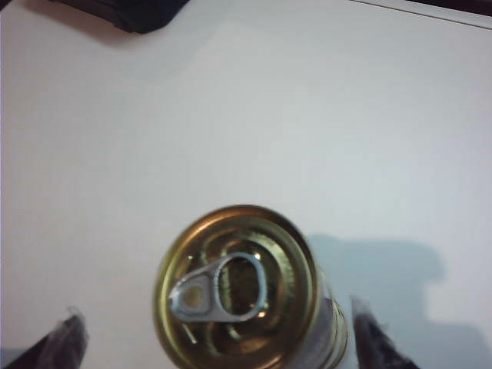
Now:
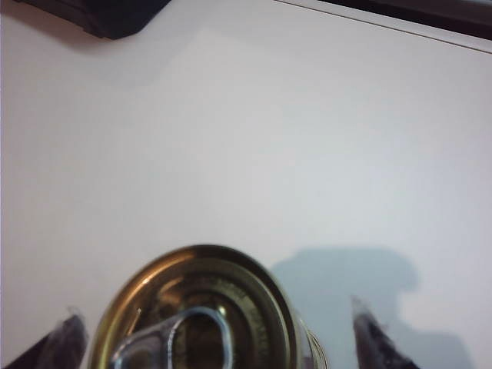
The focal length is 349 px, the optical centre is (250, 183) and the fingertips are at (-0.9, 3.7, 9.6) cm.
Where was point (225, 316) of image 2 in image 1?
[259, 259]
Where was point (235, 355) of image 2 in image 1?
[268, 287]
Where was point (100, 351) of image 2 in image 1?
[160, 288]
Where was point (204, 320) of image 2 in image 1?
[243, 263]
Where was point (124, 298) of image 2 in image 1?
[181, 243]
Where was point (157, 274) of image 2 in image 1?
[206, 228]
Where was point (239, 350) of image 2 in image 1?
[271, 284]
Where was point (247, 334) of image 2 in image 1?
[277, 271]
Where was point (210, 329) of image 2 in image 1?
[247, 269]
